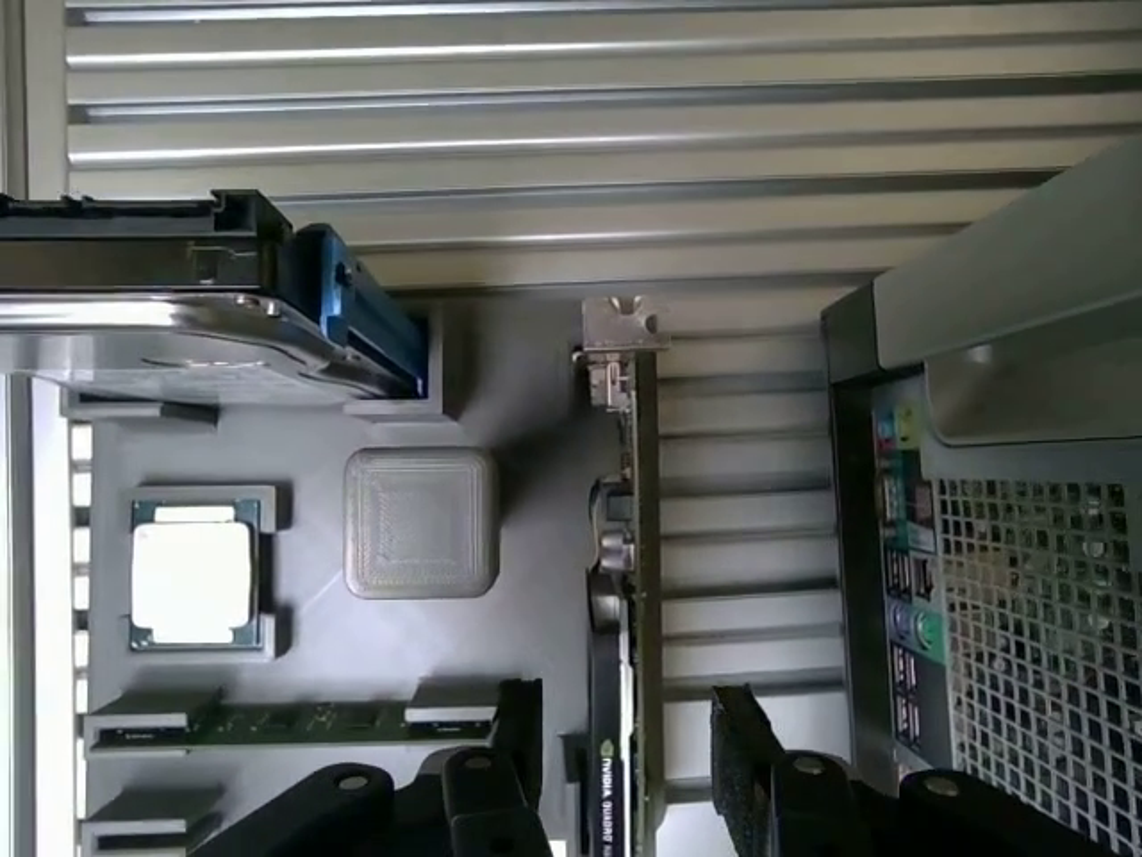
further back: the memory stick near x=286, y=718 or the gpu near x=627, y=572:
the memory stick
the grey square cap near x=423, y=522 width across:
1 in
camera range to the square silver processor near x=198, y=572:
10 in
